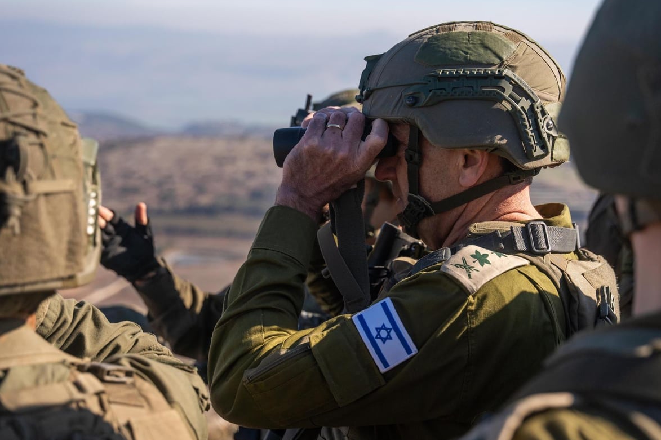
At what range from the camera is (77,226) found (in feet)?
6.33

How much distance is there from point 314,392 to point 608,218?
347 centimetres

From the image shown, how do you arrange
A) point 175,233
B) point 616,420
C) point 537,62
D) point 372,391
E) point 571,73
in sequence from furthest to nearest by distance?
1. point 175,233
2. point 537,62
3. point 372,391
4. point 571,73
5. point 616,420

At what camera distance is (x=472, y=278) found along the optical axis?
101 inches

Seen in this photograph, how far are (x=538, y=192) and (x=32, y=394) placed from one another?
2280cm

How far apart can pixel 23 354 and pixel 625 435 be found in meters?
1.35

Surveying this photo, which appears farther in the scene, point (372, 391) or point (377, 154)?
point (377, 154)

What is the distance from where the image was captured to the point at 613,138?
1673 millimetres

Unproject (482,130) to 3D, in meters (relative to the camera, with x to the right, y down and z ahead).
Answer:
(0.54, -0.32, 2.89)

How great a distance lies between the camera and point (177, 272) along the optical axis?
53.0ft

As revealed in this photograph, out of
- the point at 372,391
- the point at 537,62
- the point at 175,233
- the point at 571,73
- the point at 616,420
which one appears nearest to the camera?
the point at 616,420

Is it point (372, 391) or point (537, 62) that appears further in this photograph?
point (537, 62)

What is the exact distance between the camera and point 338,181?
3144 mm

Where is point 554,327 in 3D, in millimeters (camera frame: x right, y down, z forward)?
(712, 343, 2584)

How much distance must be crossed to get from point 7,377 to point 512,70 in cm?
199

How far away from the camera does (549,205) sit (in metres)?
3.22

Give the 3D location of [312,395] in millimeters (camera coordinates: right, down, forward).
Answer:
(-57, 560, 2583)

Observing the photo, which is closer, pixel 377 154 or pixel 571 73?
pixel 571 73

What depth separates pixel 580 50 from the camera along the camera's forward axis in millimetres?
1790

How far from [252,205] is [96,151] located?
958 inches

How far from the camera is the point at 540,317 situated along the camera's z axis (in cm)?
257

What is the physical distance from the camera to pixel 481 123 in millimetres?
2895

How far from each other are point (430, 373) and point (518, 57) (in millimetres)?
1226
